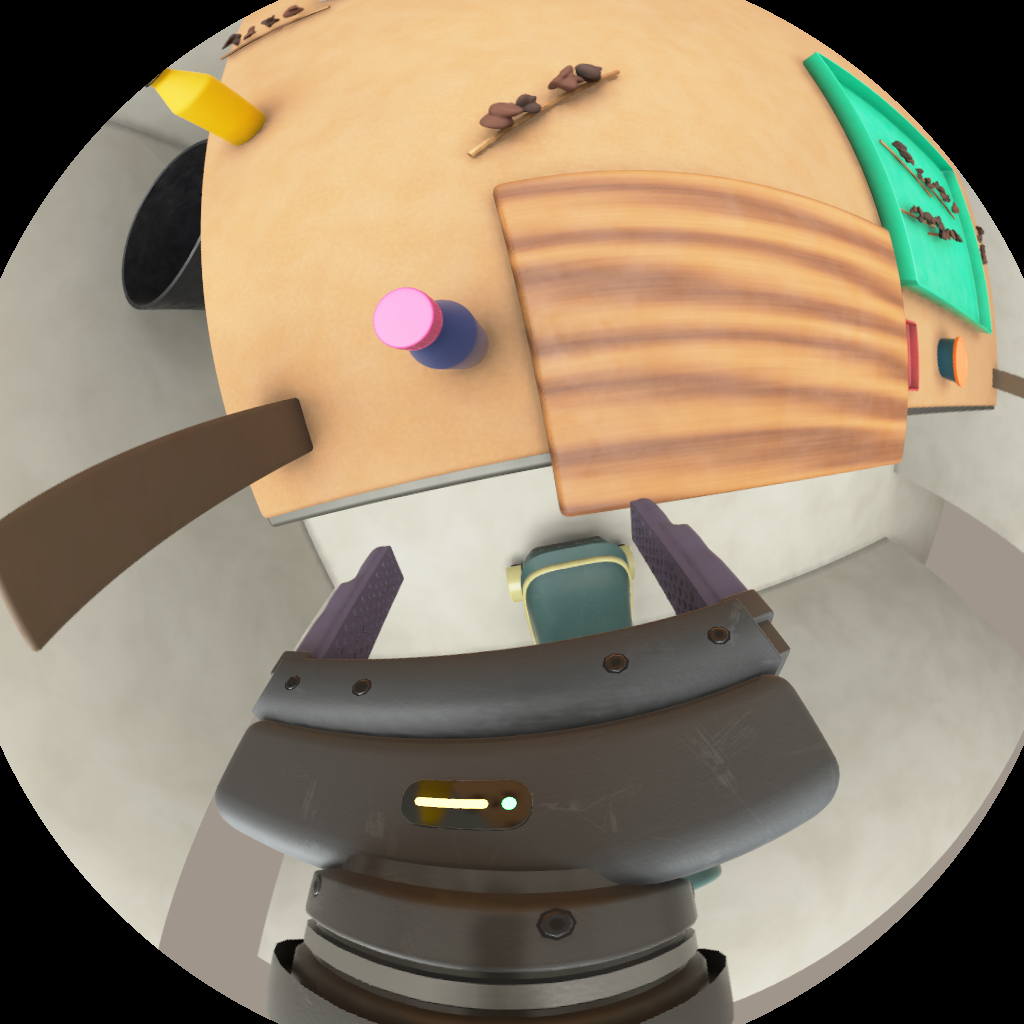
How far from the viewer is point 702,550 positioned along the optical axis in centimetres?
9.7

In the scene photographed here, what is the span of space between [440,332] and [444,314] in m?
0.011

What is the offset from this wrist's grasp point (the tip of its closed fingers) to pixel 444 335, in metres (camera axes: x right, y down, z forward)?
(-0.031, -0.098, -0.008)

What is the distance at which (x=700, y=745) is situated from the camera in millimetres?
35

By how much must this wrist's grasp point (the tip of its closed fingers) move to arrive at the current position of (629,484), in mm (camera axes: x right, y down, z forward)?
(107, -39, 143)

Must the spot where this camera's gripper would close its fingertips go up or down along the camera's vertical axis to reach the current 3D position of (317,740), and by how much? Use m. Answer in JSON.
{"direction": "down", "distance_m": 0.028}

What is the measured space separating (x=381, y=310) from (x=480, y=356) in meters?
0.138

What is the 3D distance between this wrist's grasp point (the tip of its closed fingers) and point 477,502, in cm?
104.9

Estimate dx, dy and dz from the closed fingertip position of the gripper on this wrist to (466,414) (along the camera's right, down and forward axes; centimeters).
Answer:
(-4.0, -10.1, 14.1)

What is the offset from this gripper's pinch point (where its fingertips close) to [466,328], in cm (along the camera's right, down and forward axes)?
(-2.4, -11.3, 1.2)

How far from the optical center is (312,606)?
1.174 metres

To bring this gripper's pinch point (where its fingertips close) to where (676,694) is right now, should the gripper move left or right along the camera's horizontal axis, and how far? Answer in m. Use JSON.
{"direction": "right", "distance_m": 0.027}

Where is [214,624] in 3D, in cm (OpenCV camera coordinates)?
(-86.3, 32.6, 67.7)

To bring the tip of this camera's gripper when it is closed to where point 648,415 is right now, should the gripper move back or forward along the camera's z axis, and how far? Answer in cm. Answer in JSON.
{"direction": "forward", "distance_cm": 11.5}

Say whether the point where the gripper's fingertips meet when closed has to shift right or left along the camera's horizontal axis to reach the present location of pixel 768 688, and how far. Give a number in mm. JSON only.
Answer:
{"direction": "right", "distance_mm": 42}

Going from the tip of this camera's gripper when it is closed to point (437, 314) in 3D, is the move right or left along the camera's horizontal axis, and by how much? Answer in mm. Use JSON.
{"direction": "left", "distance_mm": 29}

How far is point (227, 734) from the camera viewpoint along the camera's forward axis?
1.878 ft

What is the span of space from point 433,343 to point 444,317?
0.014 meters

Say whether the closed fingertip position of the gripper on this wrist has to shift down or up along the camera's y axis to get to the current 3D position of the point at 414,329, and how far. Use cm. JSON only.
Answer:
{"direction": "up", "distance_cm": 8.5}

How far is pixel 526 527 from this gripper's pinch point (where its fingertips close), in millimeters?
1082
